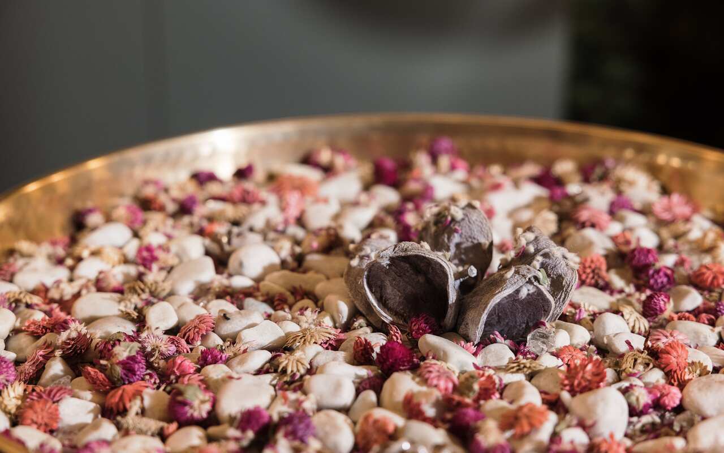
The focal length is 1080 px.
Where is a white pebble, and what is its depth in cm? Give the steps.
Location: (254, 261)
Opposite edges: (229, 263), (280, 259)
Apparent span = √((280 - 229)² + (263 - 259)²) = 51 px
True span ≈ 2.6 cm
Depth = focal length × true span / apparent span = 1080 × 2.6 / 51 = 55.1 cm
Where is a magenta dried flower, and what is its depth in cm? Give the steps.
Location: (395, 358)
Opposite edges: (375, 357), (417, 359)
Apparent span = √((417 - 375)² + (359 - 357)²) = 42 px
True span ≈ 1.7 cm
Depth = focal length × true span / apparent span = 1080 × 1.7 / 42 = 43.7 cm
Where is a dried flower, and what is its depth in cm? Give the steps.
Location: (310, 336)
Opposite edges: (284, 343), (338, 330)
Apparent span = √((338 - 284)² + (343 - 330)²) = 56 px
True span ≈ 2.3 cm
Depth = focal length × true span / apparent span = 1080 × 2.3 / 56 = 44.4 cm
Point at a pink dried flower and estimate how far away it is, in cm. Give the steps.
Location: (190, 404)
Opposite edges: (168, 406), (214, 401)
Apparent span = √((214 - 168)² + (406 - 401)²) = 46 px
True span ≈ 1.7 cm
Depth = focal length × true span / apparent span = 1080 × 1.7 / 46 = 39.9 cm
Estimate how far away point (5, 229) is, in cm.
55.5
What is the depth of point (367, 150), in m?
0.70
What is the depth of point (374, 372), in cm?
43.9
